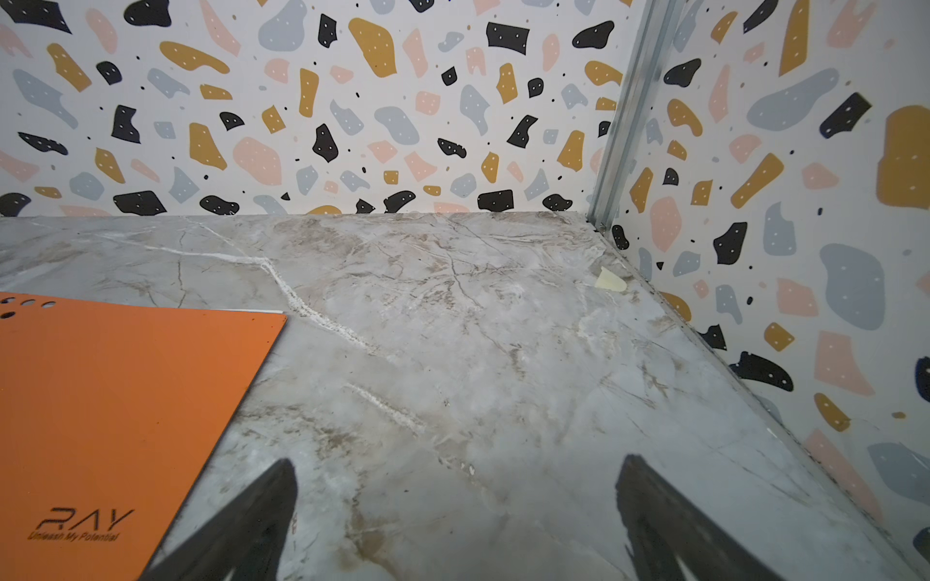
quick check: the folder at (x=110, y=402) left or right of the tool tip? left
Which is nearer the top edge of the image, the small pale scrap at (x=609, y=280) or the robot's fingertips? the small pale scrap at (x=609, y=280)
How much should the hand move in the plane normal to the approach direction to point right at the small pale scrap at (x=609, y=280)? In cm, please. 16.7 to the right, 6.4 down
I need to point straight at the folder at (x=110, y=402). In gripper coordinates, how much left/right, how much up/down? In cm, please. 22.8 to the left, 7.3 down
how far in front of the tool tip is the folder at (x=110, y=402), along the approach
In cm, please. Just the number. 10.1
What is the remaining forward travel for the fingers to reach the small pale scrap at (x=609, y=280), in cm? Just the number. 25.5
